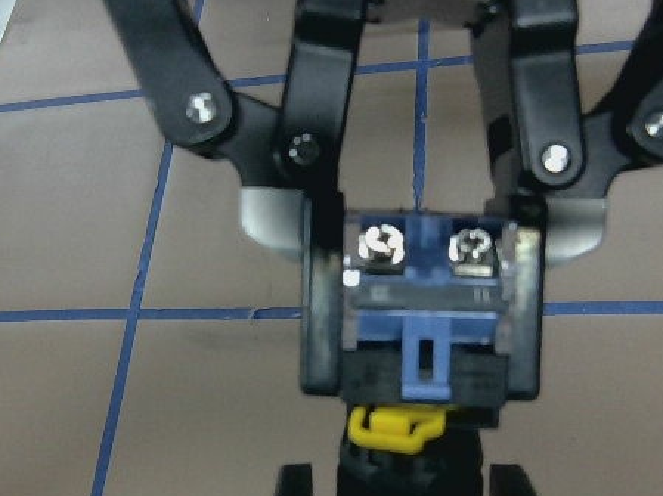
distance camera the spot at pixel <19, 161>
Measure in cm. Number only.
69.3

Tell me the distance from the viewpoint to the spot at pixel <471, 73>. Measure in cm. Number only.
60.6

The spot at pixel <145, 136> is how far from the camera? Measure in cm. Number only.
66.7

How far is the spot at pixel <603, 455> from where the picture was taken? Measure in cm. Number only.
44.6

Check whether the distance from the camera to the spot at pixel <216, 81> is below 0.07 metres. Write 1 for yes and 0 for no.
0

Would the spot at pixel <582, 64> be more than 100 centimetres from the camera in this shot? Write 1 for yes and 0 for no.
0

